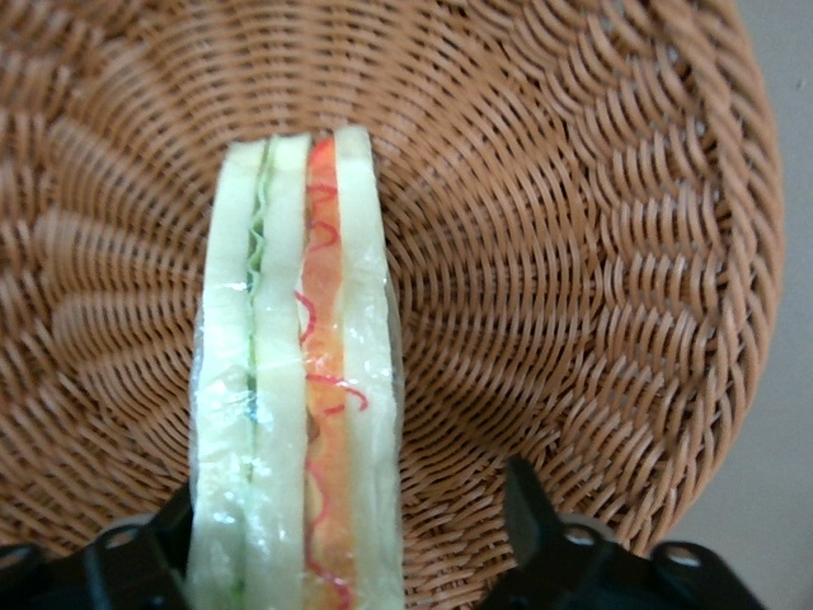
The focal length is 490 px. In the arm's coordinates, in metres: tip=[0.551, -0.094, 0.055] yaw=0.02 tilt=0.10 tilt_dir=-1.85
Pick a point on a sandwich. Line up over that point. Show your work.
Sandwich: at (299, 381)
Going straight down, the gripper lands at: (373, 469)
Offset right in the image: about -0.015 m
Offset up in the image: about 0.042 m
Image right, in the arm's axes = (cos(yaw), sin(yaw)) = (cos(0.02), sin(0.02)) = (1.000, 0.020)
Image up, in the arm's axes = (-sin(yaw), cos(yaw)) = (-0.020, 1.000)
Move = offset right * image right + offset up * image up = -0.015 * (1.000, 0.020) + 0.042 * (-0.020, 1.000) = (-0.016, 0.042) m
New position = tip + move = (0.551, -0.094) + (-0.016, 0.042) = (0.535, -0.052) m
Length of the move = sqrt((-0.016)^2 + 0.042^2) = 0.045 m
Lined up already (within 0.02 m)? 0.045 >= 0.02, so no
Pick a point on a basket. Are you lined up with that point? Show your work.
Basket: at (597, 254)
Going straight down, the gripper lands at: (373, 469)
Offset right in the image: about 0.080 m
Offset up in the image: about 0.065 m
Image right, in the arm's axes = (cos(yaw), sin(yaw)) = (cos(0.02), sin(0.02)) = (1.000, 0.020)
Image up, in the arm's axes = (-sin(yaw), cos(yaw)) = (-0.020, 1.000)
Move = offset right * image right + offset up * image up = 0.080 * (1.000, 0.020) + 0.065 * (-0.020, 1.000) = (0.079, 0.067) m
New position = tip + move = (0.551, -0.094) + (0.079, 0.067) = (0.630, -0.027) m
Length of the move = sqrt(0.079^2 + 0.067^2) = 0.104 m
Lined up (within 0.02 m)? 0.104 >= 0.02, so no
